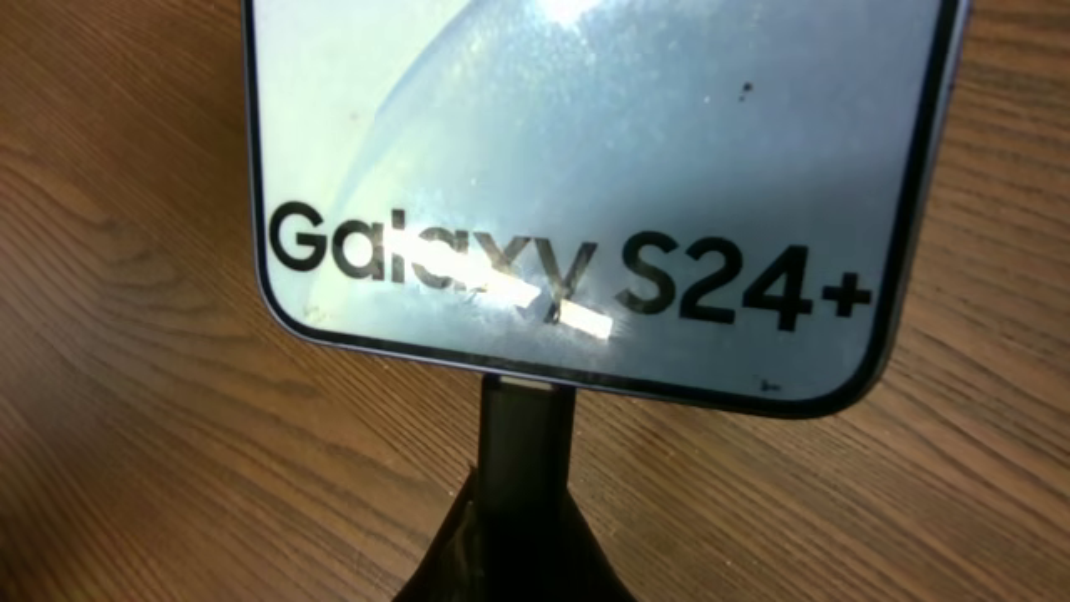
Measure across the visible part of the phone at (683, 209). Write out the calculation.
True span ≈ 7.4 cm
Edges: (254, 209), (922, 209)
Apparent span = 922 − 254 = 668 px
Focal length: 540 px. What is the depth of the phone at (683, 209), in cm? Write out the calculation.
Distance = focal length × true span ÷ apparent span = 540 × 7.4 ÷ 668 = 6.0 cm
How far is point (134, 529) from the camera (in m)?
0.27
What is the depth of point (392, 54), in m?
0.06
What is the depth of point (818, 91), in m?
0.05
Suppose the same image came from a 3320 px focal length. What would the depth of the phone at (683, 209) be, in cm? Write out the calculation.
Distance = focal length × true span ÷ apparent span = 3320 × 7.4 ÷ 668 = 36.8 cm
